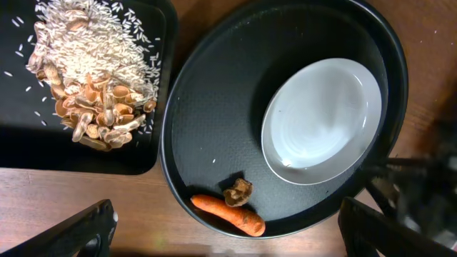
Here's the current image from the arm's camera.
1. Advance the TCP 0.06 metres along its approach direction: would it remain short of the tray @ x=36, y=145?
yes
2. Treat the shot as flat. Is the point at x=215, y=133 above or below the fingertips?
above
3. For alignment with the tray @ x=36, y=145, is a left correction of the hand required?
yes
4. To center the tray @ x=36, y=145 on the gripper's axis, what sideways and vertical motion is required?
0.210 metres left / 0.055 metres down
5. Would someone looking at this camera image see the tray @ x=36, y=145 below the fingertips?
no
